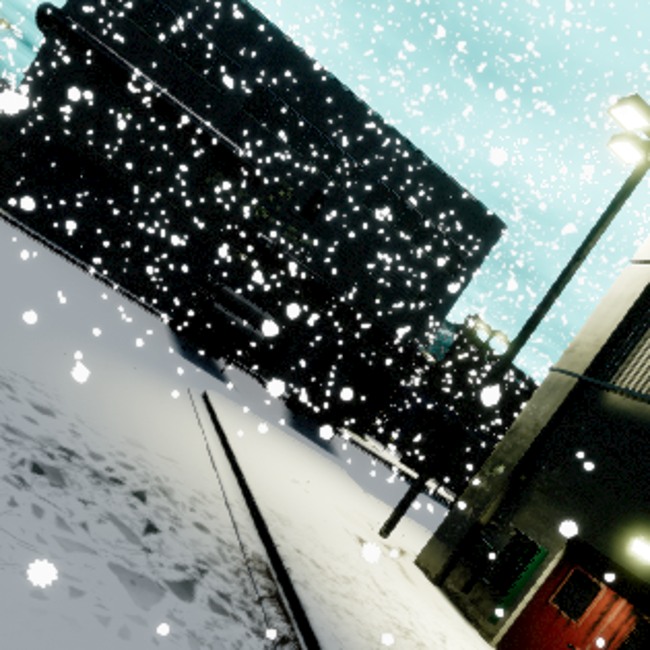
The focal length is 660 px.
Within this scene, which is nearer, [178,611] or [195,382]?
[178,611]

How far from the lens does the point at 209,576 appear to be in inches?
272

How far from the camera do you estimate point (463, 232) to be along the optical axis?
40.2 m

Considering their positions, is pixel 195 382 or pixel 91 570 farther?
pixel 195 382

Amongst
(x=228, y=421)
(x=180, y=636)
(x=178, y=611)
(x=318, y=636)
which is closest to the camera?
(x=180, y=636)

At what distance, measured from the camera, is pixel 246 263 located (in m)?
37.0

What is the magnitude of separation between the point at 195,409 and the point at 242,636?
10.3m

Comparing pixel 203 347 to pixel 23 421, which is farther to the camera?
pixel 203 347

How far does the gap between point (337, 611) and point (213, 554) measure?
1667mm

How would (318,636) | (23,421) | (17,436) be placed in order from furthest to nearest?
(23,421) → (17,436) → (318,636)

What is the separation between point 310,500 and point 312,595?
5.46 metres

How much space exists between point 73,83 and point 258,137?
9.28m

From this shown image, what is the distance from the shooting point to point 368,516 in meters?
15.3

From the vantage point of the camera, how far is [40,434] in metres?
7.92

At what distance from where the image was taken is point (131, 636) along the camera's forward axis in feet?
15.8

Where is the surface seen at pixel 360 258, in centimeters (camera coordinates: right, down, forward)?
(184, -339, 3876)

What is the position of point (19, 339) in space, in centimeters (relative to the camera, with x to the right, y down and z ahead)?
(-558, 31, 1187)

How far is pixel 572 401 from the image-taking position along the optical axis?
12.8 m

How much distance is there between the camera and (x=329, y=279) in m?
38.4

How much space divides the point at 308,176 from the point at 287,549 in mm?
30761

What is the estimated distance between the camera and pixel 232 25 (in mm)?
35667

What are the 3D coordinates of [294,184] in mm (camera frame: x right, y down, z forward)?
(-1798, -7130, 37295)

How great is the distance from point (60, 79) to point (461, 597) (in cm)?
3142
